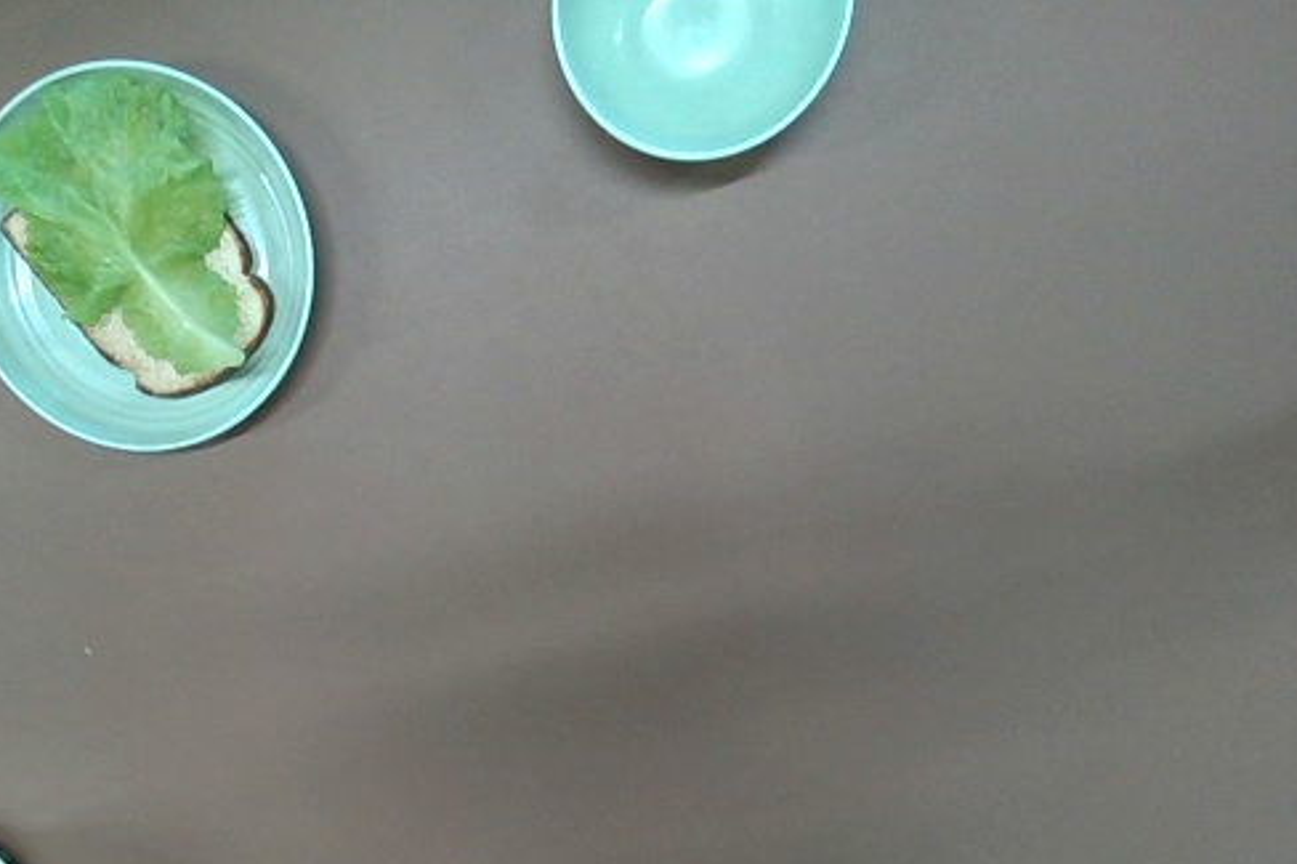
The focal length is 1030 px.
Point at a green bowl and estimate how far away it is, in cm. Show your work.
Location: (697, 41)
Edges: (556, 47), (843, 47)
Apparent size = 843 - 556 = 287 px
Physical size ~ 13.0 cm
Depth = focal length * physical size / apparent size = 1030 * 13.0 / 287 = 46.7 cm
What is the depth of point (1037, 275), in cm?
52.3
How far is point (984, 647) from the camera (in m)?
0.571
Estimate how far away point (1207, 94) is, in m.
0.496
